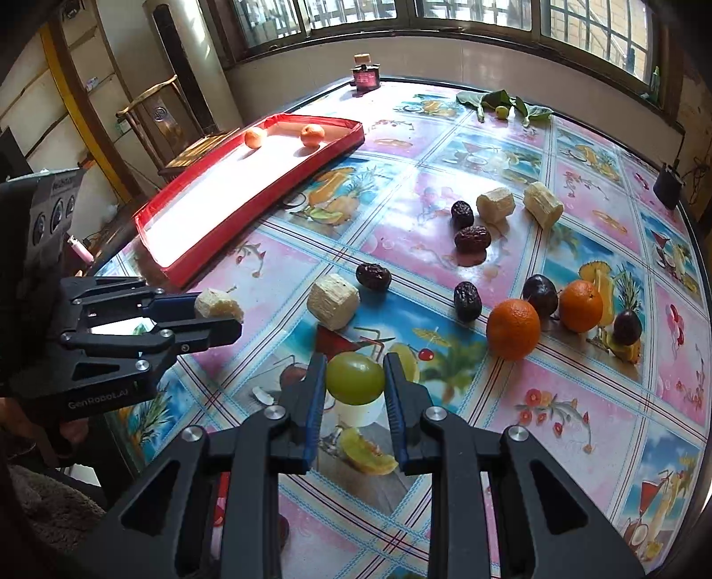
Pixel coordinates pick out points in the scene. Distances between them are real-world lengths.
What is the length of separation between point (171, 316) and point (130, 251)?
267mm

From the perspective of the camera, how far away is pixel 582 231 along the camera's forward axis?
7.75 inches

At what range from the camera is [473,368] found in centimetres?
15.6

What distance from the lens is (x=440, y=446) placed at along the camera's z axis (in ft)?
0.217

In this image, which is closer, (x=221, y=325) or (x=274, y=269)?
(x=221, y=325)

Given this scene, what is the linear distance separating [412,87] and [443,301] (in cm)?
55.4

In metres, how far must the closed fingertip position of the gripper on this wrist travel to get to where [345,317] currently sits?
0.054

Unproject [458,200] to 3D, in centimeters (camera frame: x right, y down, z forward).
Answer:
(10.1, -8.9, 23.9)

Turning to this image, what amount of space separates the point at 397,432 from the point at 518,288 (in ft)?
0.520

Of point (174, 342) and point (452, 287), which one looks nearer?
point (174, 342)

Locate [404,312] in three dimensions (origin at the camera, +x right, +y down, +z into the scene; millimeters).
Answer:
(36, 13, 186)

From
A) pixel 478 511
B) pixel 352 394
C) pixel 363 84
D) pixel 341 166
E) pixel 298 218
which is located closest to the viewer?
pixel 478 511

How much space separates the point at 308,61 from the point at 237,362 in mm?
1685

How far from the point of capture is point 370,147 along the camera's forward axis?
1.055ft

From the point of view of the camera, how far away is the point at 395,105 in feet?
1.349

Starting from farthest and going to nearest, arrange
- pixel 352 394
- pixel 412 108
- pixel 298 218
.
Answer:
1. pixel 412 108
2. pixel 298 218
3. pixel 352 394

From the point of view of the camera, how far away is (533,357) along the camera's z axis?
0.151 meters

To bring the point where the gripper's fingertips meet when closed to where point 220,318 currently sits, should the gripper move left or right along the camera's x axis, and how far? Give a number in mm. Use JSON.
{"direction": "left", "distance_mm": 79}

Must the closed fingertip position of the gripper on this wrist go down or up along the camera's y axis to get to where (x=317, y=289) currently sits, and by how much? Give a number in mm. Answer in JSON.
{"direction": "up", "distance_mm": 39}

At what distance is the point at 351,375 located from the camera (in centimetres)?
10.8

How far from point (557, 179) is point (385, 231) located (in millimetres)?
239

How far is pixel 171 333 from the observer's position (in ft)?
0.388

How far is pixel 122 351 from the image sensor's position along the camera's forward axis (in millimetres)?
93

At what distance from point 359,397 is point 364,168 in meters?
0.262

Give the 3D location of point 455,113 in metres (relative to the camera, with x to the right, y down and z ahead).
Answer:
(0.172, -0.301, 0.363)

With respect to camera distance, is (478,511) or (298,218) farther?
(298,218)

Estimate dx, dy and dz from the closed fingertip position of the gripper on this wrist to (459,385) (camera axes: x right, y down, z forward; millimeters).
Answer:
(64, 20, 24)
